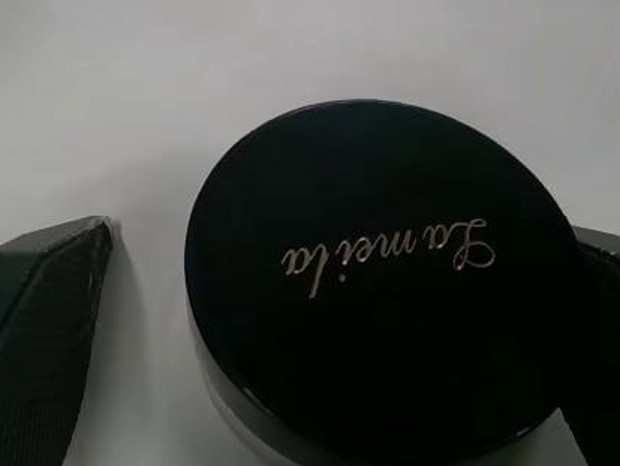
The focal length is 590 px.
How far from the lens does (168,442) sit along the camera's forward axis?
8.9 centimetres

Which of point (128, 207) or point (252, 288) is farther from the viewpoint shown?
point (128, 207)

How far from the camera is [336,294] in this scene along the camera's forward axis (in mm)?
72

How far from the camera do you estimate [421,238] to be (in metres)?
0.08

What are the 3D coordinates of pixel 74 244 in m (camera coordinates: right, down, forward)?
(-0.032, 0.002, 0.078)

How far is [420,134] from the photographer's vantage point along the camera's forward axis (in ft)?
0.27

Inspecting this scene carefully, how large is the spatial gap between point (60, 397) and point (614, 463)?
0.226ft

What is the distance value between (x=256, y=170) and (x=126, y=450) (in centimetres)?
4.7

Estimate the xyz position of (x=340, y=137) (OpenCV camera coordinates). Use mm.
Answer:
(4, -14, 82)

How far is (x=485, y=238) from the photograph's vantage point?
3.05 inches

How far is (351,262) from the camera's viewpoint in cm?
7.4

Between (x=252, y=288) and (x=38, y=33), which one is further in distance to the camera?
(x=38, y=33)

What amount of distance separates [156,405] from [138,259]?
25 millimetres

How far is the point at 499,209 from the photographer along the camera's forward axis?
0.08 metres

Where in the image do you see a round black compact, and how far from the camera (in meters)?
(376, 283), 0.073 meters

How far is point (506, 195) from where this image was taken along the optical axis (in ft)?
0.27
